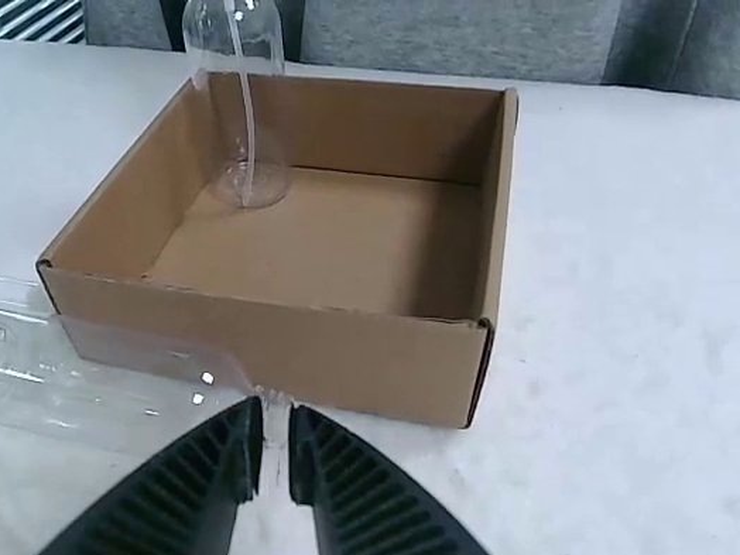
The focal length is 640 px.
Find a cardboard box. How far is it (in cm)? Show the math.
Position in the image: (261, 341)
Edge pixels: (71, 220), (501, 260)
Apparent span = √((501 − 71)² + (260 − 220)²) = 432 px
Physical span ≈ 16.9 cm
Depth = focal length × physical span ÷ apparent span = 640 × 16.9 ÷ 432 = 25.0 cm
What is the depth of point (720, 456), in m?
0.245
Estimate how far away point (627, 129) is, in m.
0.411
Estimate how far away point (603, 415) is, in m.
0.257
